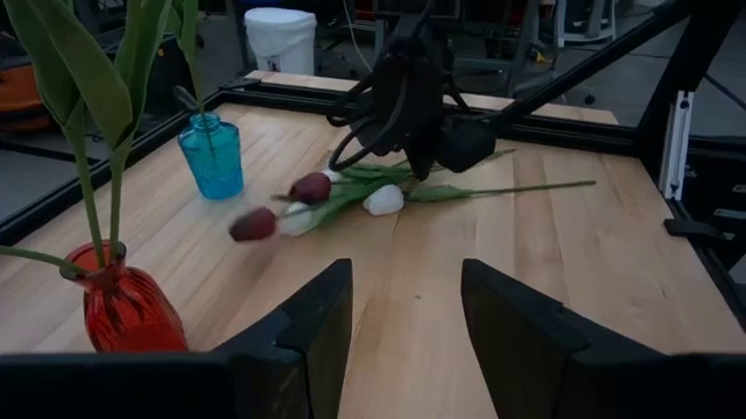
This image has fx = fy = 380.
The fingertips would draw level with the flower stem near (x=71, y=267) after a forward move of 11.9cm.
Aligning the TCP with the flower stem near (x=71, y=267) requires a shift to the left.
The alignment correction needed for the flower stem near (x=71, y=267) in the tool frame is 20.8cm to the left and 6.1cm down.
